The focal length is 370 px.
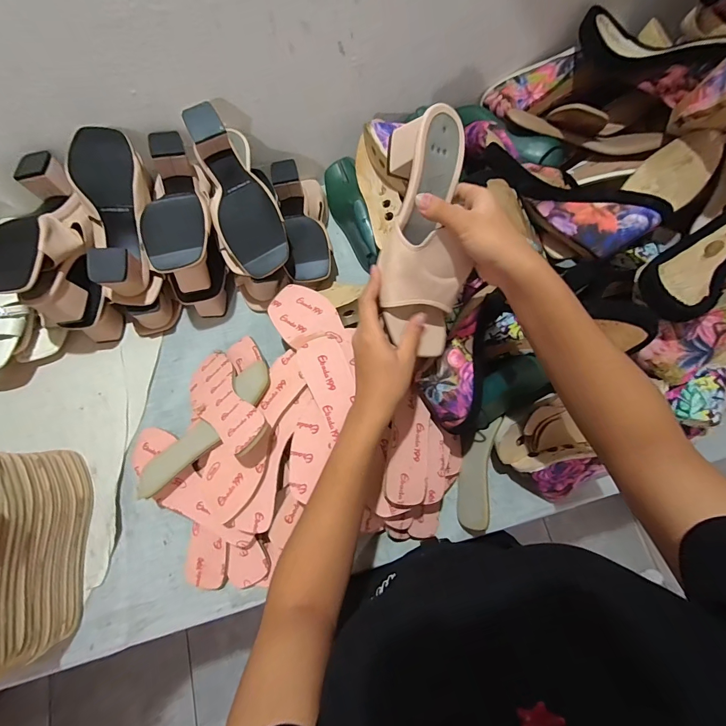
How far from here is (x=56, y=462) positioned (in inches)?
20.09

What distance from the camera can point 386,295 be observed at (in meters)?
0.37

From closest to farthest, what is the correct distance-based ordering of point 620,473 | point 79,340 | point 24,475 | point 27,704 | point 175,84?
1. point 620,473
2. point 24,475
3. point 175,84
4. point 79,340
5. point 27,704

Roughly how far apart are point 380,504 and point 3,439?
589 mm

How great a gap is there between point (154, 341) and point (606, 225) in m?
0.70

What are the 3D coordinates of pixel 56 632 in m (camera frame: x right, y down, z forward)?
(-0.382, 0.336, 0.455)

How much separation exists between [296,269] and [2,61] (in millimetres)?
429

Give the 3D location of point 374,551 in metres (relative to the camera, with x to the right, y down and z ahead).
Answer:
(0.017, 0.275, 0.532)

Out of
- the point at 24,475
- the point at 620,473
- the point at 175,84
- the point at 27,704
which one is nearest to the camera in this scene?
the point at 620,473

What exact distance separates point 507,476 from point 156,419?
0.56 m

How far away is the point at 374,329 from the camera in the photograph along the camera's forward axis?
1.155ft

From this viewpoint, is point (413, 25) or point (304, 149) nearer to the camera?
point (413, 25)

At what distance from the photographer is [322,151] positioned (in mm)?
667

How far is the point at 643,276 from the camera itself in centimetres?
47.1

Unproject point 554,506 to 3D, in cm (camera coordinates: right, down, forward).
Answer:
(29.2, 21.9, 55.7)

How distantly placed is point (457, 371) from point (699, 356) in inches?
12.44

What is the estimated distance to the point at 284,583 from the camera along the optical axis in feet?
1.08

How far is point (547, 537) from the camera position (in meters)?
1.24

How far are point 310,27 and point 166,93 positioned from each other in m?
0.22

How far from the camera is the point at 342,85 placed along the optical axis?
565 millimetres

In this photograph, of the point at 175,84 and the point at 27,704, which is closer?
the point at 175,84

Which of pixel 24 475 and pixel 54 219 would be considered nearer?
pixel 24 475

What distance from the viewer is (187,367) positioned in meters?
0.61
